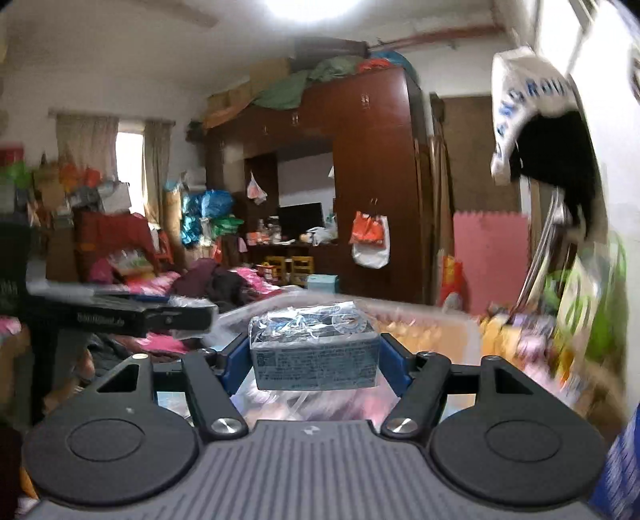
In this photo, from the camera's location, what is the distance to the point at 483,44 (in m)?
2.021

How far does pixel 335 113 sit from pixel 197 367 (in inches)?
112.55

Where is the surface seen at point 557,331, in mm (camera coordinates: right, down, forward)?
(908, 241, 836)

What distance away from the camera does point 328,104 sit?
2547 mm

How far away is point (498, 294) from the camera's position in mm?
2340

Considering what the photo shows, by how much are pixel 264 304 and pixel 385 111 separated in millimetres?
2416

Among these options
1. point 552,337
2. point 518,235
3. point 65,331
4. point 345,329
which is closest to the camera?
point 345,329

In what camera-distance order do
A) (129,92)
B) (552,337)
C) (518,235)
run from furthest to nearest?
(129,92)
(518,235)
(552,337)

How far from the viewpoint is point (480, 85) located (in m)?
2.184

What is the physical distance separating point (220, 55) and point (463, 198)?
324.4 centimetres

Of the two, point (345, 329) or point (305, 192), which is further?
point (305, 192)

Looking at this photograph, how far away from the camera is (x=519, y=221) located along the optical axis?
2183mm

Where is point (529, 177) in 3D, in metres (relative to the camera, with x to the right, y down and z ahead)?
(0.839, -0.352, 0.921)

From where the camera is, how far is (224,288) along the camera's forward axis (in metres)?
1.263

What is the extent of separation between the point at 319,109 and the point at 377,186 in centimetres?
98.3

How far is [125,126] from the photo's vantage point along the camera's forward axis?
9.789ft

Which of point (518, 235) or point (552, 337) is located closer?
point (552, 337)

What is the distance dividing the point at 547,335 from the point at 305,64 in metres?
3.196

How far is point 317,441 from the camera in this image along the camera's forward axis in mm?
54

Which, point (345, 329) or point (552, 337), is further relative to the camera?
point (552, 337)

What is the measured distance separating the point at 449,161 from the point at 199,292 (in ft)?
8.024

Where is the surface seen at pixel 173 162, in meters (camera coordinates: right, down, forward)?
(-1.962, -1.427, 3.570)

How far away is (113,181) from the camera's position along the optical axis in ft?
8.601
